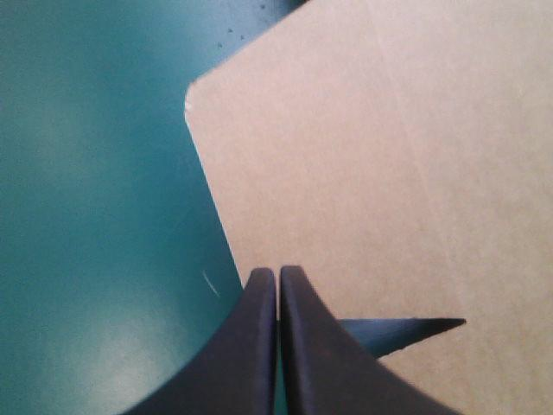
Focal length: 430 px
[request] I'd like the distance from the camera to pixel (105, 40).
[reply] Maybe 310 millimetres.
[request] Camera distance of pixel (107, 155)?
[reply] It's roughly 286 millimetres from the lens.
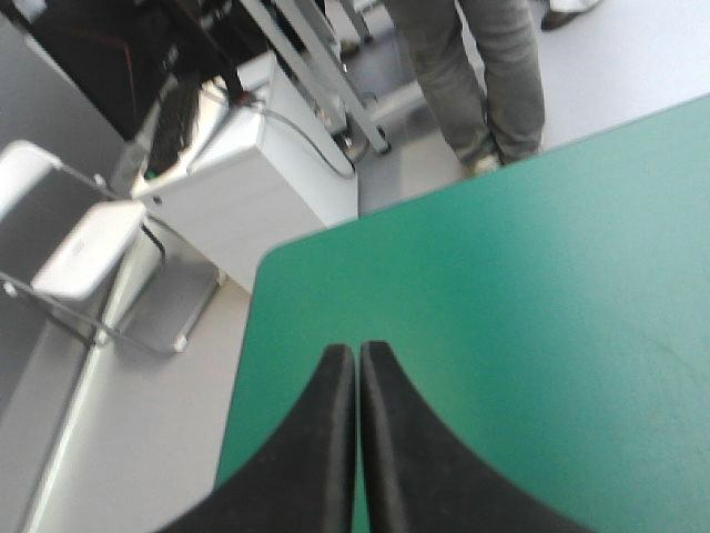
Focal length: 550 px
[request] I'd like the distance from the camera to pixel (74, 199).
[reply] Maybe 2523 millimetres.
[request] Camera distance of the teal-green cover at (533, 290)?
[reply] It's roughly 478 millimetres from the lens.
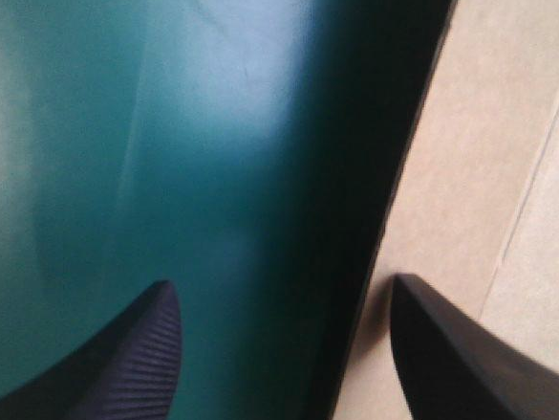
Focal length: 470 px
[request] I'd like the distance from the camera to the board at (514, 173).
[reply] Maybe 142 millimetres.
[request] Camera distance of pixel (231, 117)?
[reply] It's roughly 147 millimetres from the lens.
